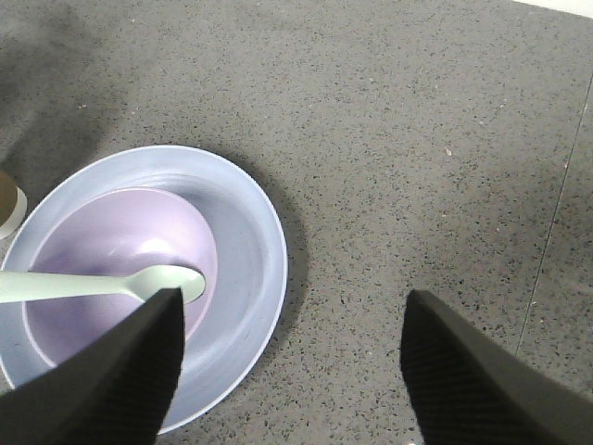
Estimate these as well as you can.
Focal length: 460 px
Query: gripper close to the bowl at x=232, y=336: should it move right or left to back off?
Result: Right
Query: Would you say the mint-green spoon at x=19, y=286 sits to the left of the gripper? (yes/no)
Result: Yes
